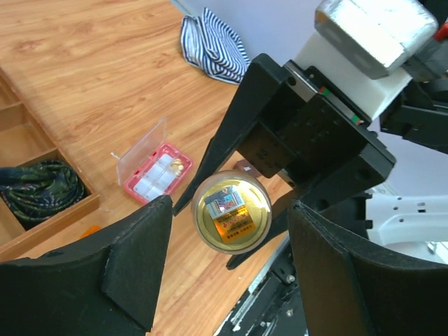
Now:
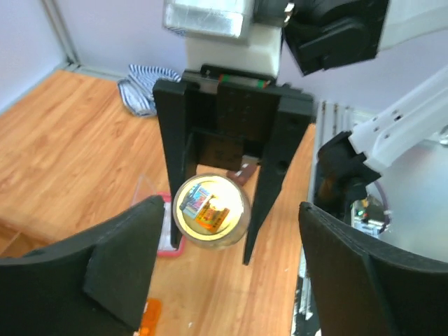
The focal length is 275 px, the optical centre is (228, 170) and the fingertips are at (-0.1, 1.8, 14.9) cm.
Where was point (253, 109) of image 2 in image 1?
[329, 137]
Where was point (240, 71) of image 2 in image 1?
[343, 95]
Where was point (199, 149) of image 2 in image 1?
[248, 137]
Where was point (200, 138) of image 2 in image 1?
[257, 128]
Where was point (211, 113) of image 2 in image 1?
[282, 113]
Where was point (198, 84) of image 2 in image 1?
[294, 81]
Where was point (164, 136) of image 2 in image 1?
[230, 110]
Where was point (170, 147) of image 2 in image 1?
[230, 124]
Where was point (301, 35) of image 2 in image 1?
[411, 96]
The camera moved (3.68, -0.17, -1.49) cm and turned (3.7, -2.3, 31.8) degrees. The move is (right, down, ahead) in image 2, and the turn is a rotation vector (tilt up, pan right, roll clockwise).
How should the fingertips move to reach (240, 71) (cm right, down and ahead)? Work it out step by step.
Match in image 1: (343, 95)
Lens distortion: small
With the camera's turn undone = (343, 95) rotated by (-3.7, 2.3, -31.8) degrees = (301, 60)
Parallax in x = 301 - 240 = 61 px
Pixels from centre = 301 - 228 = 73 px
Depth = (focal length · move right - pixels from centre · move ahead) / parallax = (275 · 3.68 - 73 · (-1.49)) / 61 = (1012 - (-108.77)) / 61 = 1120.77 / 61 = 18.4 cm
Right of the camera = (x - centre x) · depth / focal length = (240 - 228) · 18.4 / 275 = 0.8 cm
Down from the camera = (y - centre y) · depth / focal length = (71 - 170) · 18.4 / 275 = -6.6 cm
From the fingertips = (right, down, depth) - fingertips = (0.8, -6.6, 18.4) - (-0.1, 1.8, 14.9) = (0.9, -8.4, 3.5) cm
Between the fingers? no
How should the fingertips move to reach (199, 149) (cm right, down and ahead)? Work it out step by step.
Match in image 1: (248, 137)
Lens distortion: small
With the camera's turn undone = (248, 137) rotated by (-3.7, 2.3, -31.8) degrees = (243, 145)
Parallax in x = 243 - 199 = 44 px
Pixels from centre = 243 - 228 = 15 px
Depth = (focal length · move right - pixels from centre · move ahead) / parallax = (275 · 3.68 - 15 · (-1.49)) / 44 = (1012 - (-22.35)) / 44 = 1034.35 / 44 = 23.5 cm
Right of the camera = (x - centre x) · depth / focal length = (199 - 228) · 23.5 / 275 = -2.5 cm
Down from the camera = (y - centre y) · depth / focal length = (149 - 170) · 23.5 / 275 = -1.8 cm
From the fingertips = (right, down, depth) - fingertips = (-2.5, -1.8, 23.5) - (-0.1, 1.8, 14.9) = (-2.4, -3.6, 8.6) cm
Between the fingers? no
